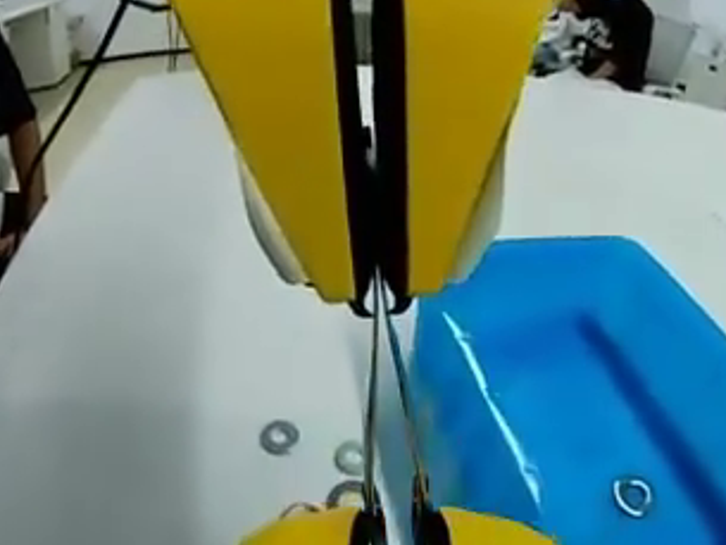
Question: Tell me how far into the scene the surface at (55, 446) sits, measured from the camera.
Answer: About 0.171 metres

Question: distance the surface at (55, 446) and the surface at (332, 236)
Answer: About 0.185 metres

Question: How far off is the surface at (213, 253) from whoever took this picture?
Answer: About 0.289 metres

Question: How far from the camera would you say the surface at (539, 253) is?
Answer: About 0.220 metres

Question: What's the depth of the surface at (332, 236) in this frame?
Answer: About 0.056 metres

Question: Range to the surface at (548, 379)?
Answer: About 0.217 metres

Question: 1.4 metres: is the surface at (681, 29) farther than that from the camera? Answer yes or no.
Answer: Yes

